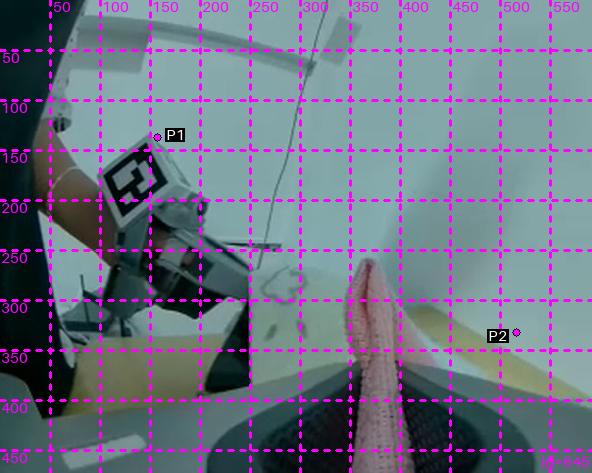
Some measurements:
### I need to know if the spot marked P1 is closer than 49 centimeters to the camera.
No.

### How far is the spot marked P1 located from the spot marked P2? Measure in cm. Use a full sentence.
The spot marked P1 and the spot marked P2 sit about 121.6 centimeters from each other.

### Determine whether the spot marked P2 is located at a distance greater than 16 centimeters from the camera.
Yes.

